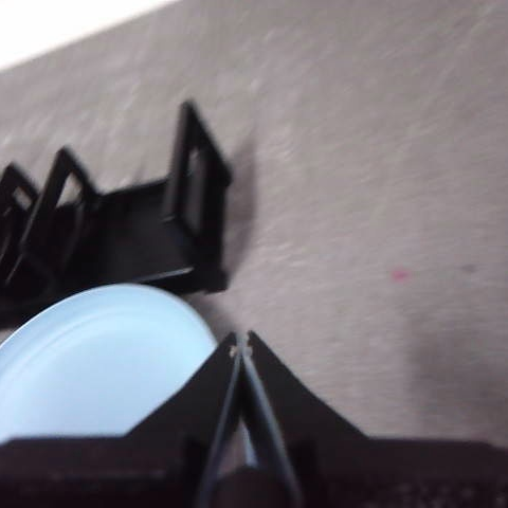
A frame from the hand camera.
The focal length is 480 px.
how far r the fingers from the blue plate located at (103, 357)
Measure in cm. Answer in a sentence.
It's 22.8cm.
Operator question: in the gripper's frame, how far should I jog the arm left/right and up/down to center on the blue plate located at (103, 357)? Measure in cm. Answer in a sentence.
The gripper should go 9.5cm left and 11.2cm down.
